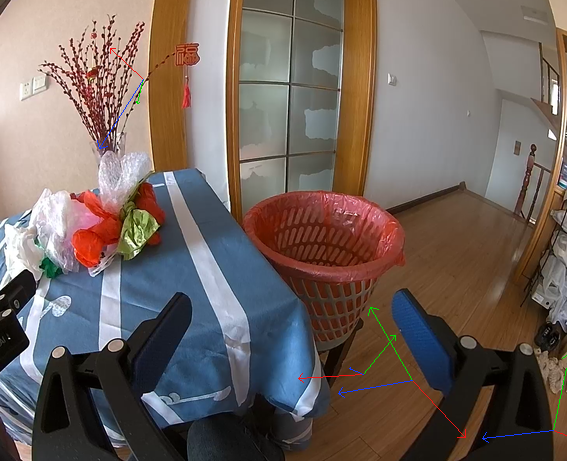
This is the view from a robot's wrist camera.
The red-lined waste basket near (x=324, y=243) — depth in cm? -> 58.3
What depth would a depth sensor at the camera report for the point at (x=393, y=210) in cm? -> 215.4
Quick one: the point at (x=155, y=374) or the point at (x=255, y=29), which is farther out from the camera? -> point at (x=255, y=29)
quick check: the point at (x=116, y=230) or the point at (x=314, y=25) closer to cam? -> point at (x=116, y=230)
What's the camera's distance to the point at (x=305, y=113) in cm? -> 155.7
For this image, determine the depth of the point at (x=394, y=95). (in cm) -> 152.3
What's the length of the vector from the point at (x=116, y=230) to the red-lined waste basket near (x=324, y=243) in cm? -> 45.3
